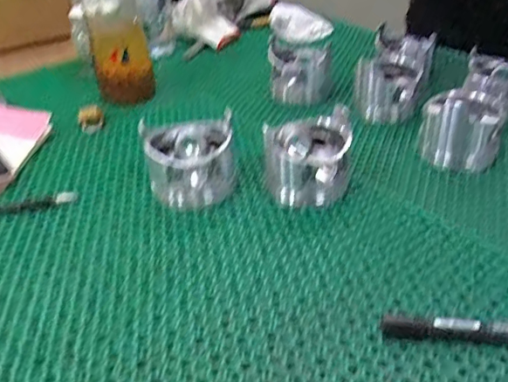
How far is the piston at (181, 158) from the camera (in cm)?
51.3
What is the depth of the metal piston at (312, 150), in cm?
52.1
